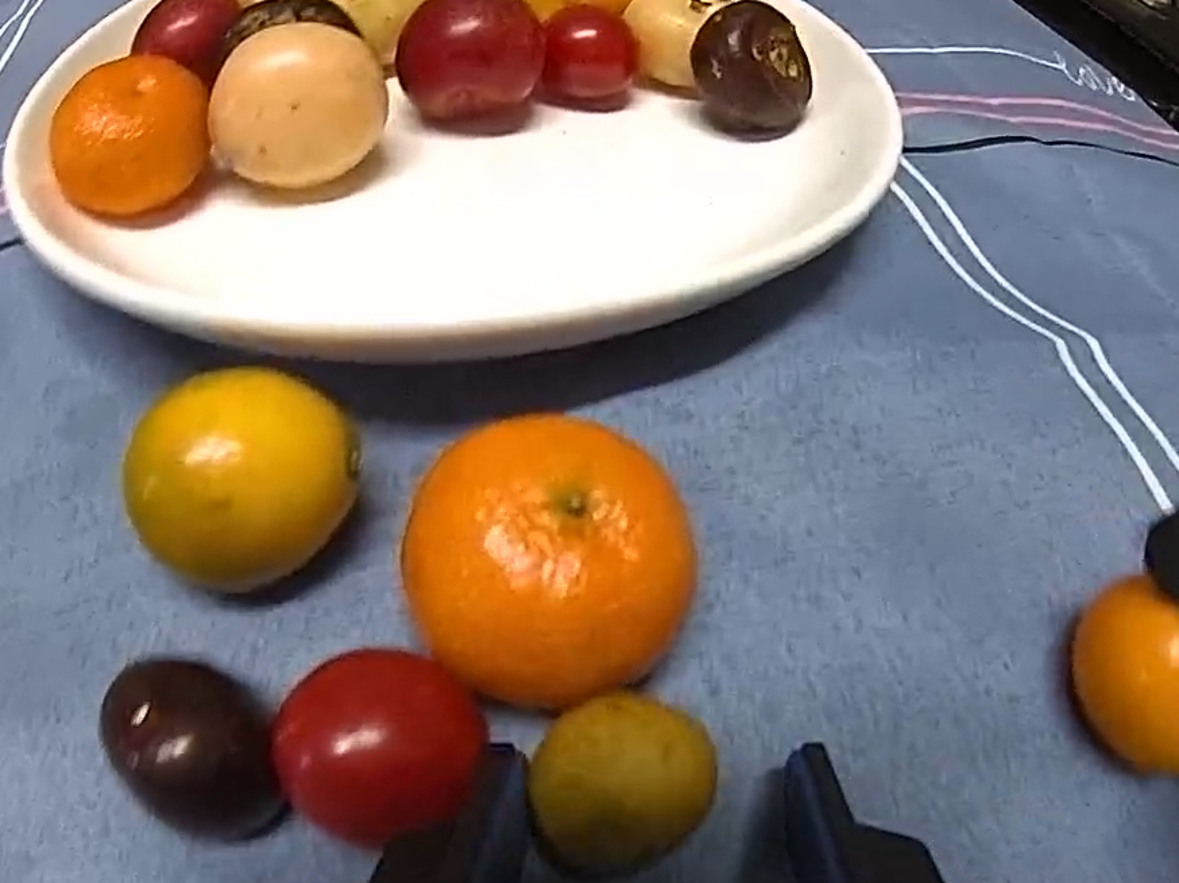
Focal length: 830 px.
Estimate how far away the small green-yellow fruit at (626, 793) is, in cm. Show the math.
True size ≈ 2.5 cm
Edge pixels: (582, 705), (659, 859)
Apparent size = √((659 - 582)² + (859 - 705)²) = 172 px
Depth = focal length × true size / apparent size = 830 × 2.5 / 172 = 12.1 cm
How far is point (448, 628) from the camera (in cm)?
11.3
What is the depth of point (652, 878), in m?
0.122
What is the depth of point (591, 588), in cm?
11.2
